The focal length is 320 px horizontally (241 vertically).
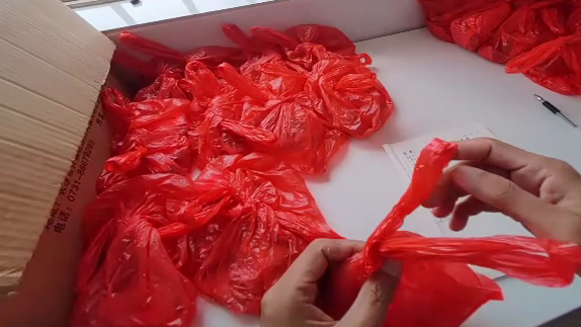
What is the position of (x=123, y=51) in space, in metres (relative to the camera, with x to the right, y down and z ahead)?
(-0.280, -0.247, 0.546)

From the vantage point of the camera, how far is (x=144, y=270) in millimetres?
381

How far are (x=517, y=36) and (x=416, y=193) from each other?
1.504ft

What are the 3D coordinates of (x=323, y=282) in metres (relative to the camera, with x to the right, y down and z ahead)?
(0.026, 0.105, 0.269)

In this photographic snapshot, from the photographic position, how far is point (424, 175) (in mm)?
192

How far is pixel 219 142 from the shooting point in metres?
0.48

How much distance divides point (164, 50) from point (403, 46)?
17.83 inches

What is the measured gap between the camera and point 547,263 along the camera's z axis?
0.14 m

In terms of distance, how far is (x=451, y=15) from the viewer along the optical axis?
1.677 feet

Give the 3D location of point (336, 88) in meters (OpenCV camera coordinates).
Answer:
(0.066, -0.143, 0.458)

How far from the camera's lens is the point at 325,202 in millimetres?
481

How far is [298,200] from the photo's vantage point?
16.16 inches

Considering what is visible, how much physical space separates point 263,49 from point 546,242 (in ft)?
1.84

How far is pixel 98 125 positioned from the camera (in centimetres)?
49.7

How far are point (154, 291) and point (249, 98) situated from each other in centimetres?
30.5

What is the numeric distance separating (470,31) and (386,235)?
0.48m

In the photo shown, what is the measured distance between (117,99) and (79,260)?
0.902 ft

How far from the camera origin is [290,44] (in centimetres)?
54.2
